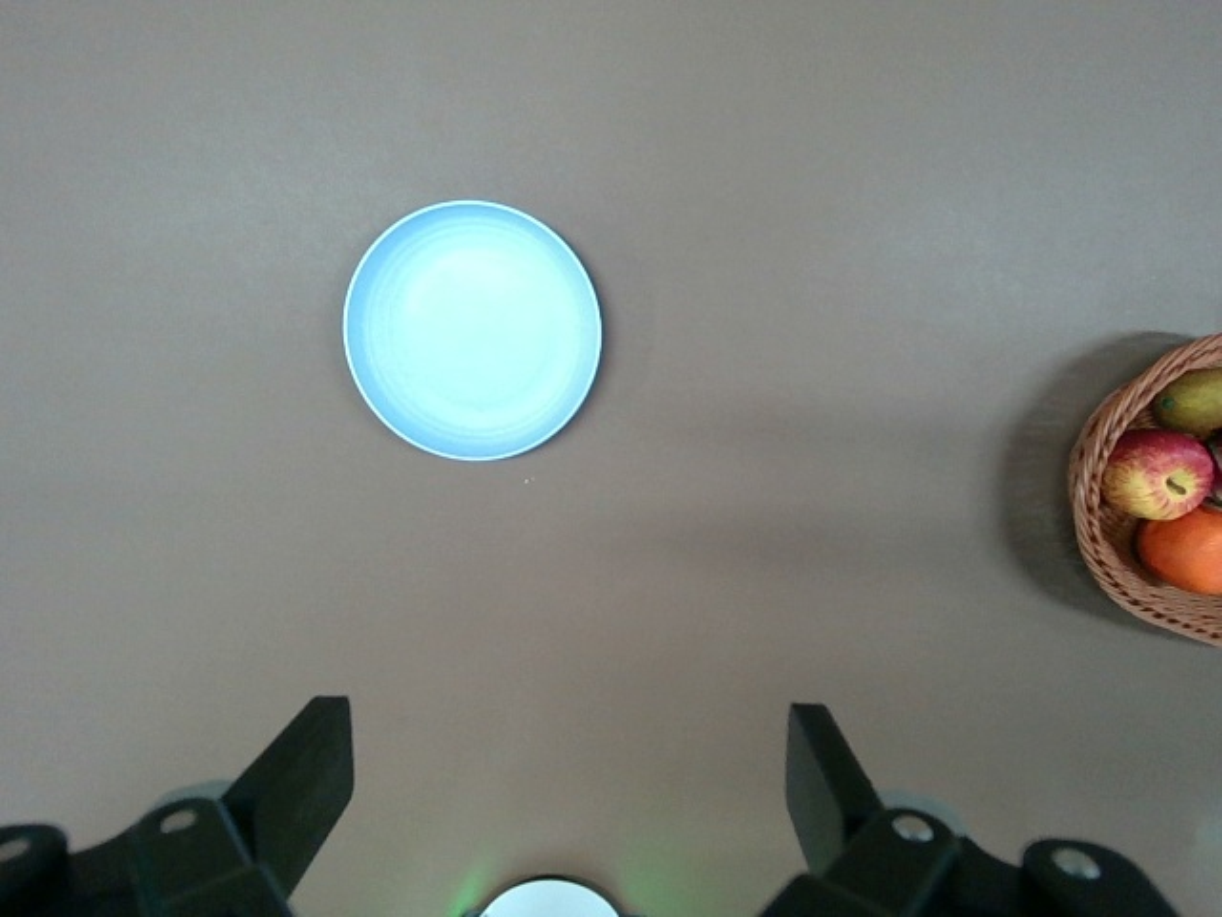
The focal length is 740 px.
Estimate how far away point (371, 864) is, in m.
0.690
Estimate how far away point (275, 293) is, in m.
0.579
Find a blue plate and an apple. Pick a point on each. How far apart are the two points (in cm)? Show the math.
Blue plate: pixel (472, 331), depth ≈ 58.3 cm
Apple: pixel (1158, 474), depth ≈ 55.8 cm
Difference in the image plane ≈ 53.8 cm
Depth difference = 58.3 − 55.8 = 2.5 cm
Distance = √(difference in the image plane² + depth difference²) = √(53.8² + 2.5²) = 53.9 cm
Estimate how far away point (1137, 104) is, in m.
0.570
